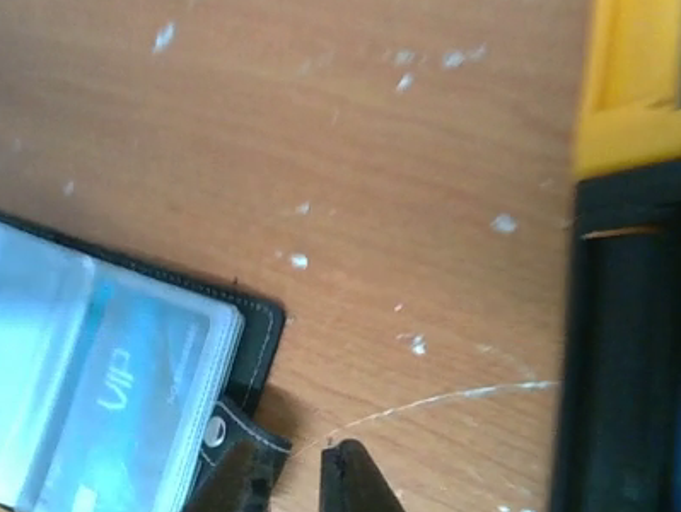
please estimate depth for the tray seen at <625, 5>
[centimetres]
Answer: approximately 17.7 cm
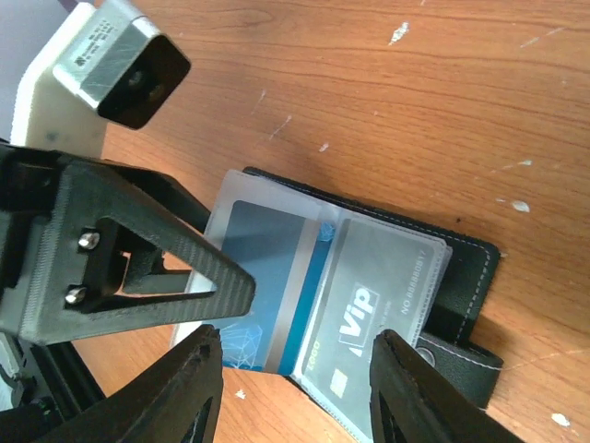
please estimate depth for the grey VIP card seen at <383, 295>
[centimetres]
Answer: approximately 15.7 cm
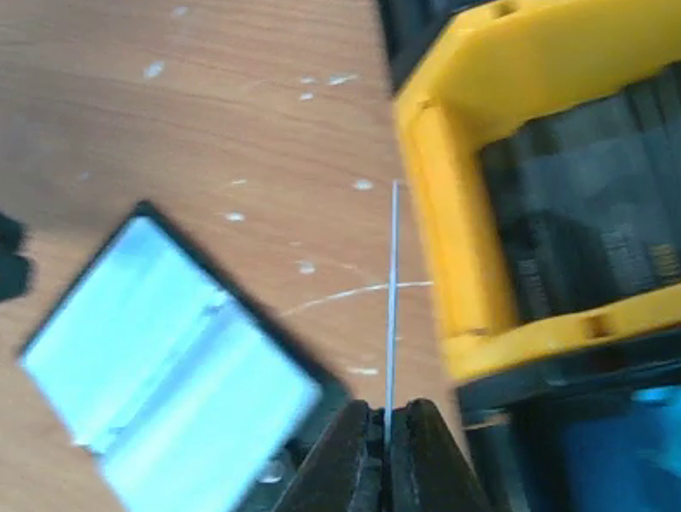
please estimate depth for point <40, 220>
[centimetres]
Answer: approximately 38.6 cm
